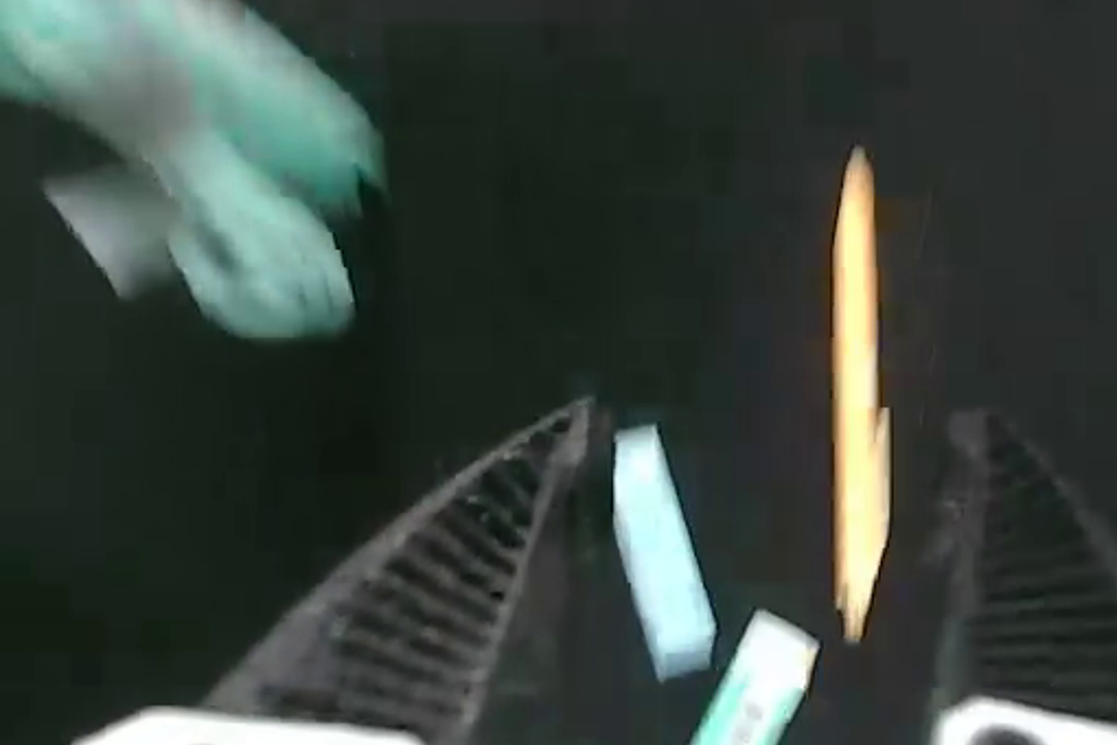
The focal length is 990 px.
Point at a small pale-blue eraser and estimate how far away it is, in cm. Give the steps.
Pixel: (660, 551)
Edge pixels: (621, 429), (692, 671)
Span in the image = √((692 − 621)² + (671 − 429)²) = 252 px
Physical span ≈ 7.1 cm
Depth = focal length × physical span ÷ span in the image = 990 × 7.1 ÷ 252 = 27.9 cm
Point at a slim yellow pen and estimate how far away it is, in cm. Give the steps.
Pixel: (857, 371)
Edge pixels: (860, 147), (860, 638)
Span in the image = 638 − 147 = 491 px
Physical span ≈ 15.8 cm
Depth = focal length × physical span ÷ span in the image = 990 × 15.8 ÷ 491 = 31.9 cm
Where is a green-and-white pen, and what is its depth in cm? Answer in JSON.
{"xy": [732, 743], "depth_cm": 28.1}
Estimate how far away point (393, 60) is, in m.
0.318
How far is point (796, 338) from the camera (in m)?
0.315
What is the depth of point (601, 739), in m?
0.275
